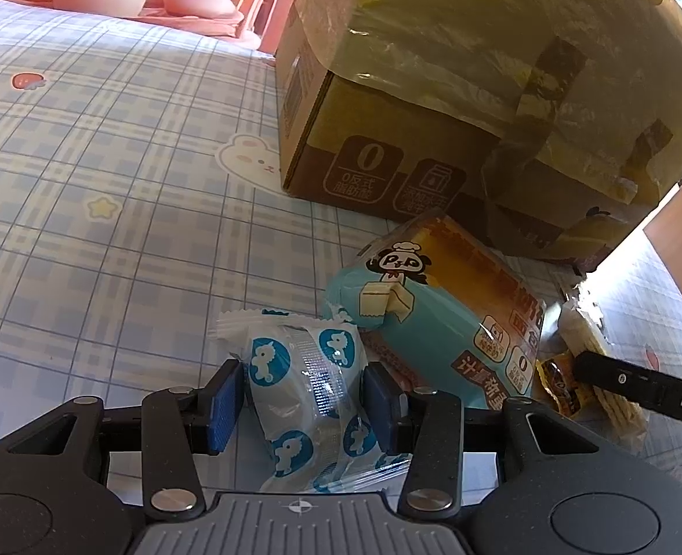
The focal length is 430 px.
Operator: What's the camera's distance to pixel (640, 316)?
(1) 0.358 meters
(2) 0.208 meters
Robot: 1
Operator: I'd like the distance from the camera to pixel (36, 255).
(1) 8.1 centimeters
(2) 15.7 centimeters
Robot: 2
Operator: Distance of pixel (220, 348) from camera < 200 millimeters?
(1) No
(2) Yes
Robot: 2
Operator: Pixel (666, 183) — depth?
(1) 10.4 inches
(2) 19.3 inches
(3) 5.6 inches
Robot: 1
